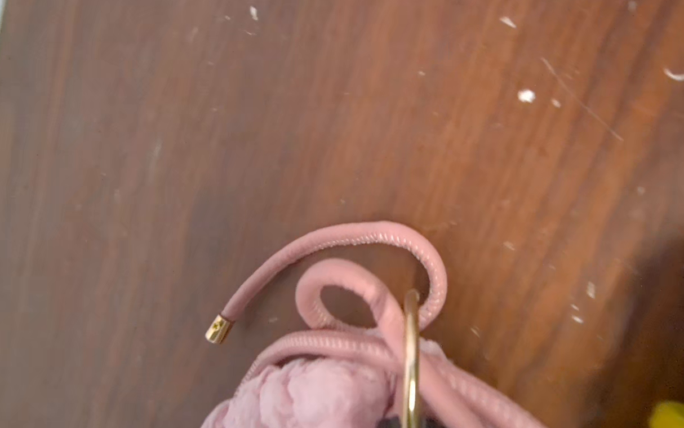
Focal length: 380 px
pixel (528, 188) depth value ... 0.117 m
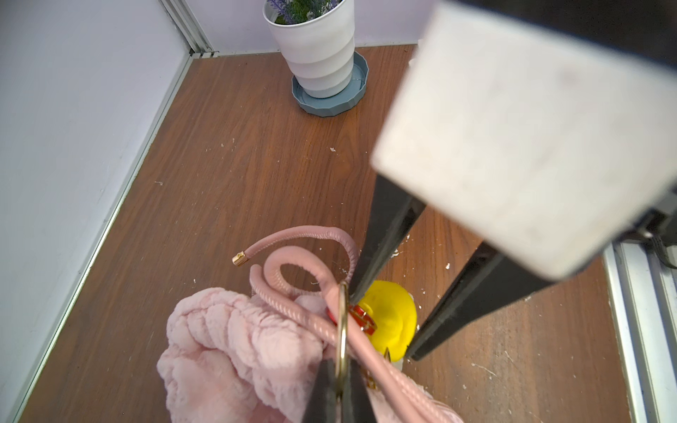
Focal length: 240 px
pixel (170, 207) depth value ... 0.404 m
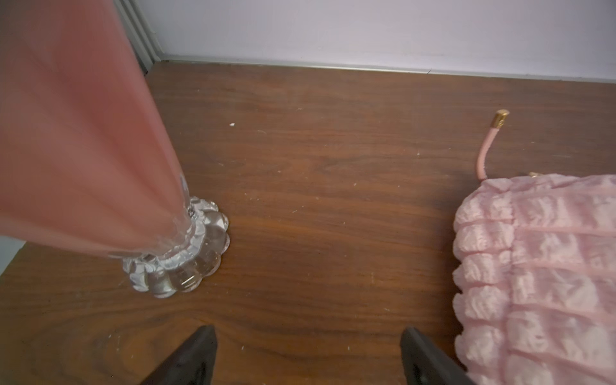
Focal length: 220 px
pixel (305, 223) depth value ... 0.233 m
